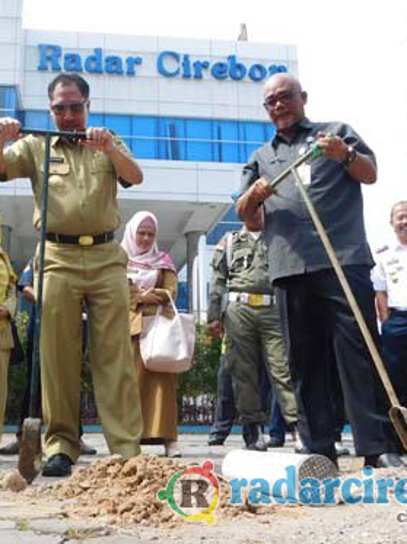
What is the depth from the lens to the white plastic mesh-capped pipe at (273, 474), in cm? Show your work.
Edge pixels: (220, 468), (339, 475)
Actual size parallel to the image plane ≈ 38.5 cm
Apparent size = √((339 − 220)² + (475 − 468)²) = 119 px
Focal length ≈ 710 px
Distance = focal length × actual size ÷ apparent size = 710 × 38.5 ÷ 119 = 229.7 cm
